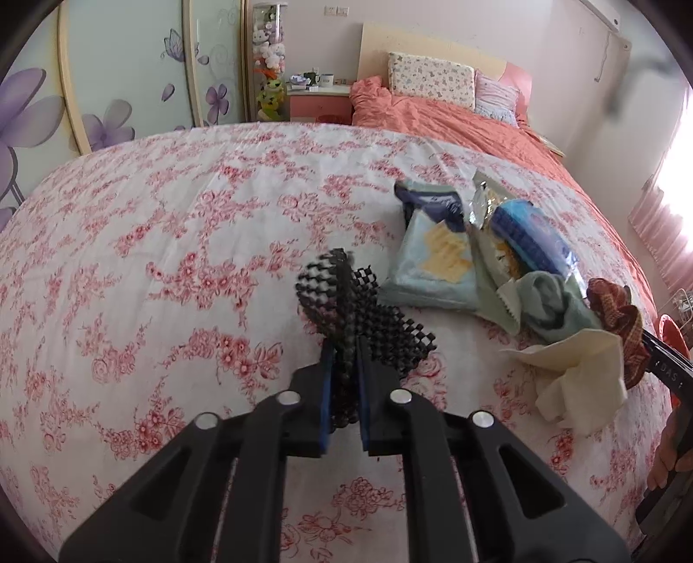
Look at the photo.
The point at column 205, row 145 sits 27.3 cm from the camera.
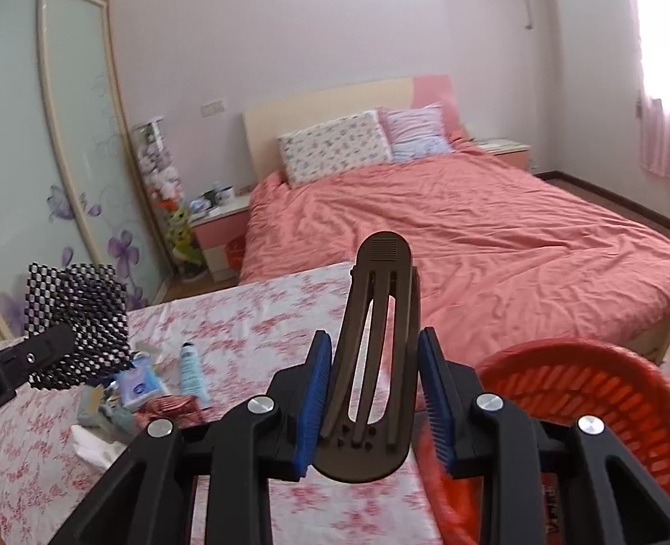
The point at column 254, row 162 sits 213.8 cm from the camera.
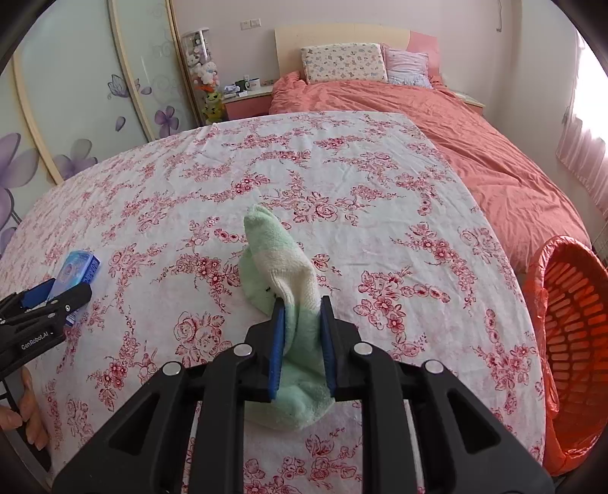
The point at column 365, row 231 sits 16.2 cm from the camera.
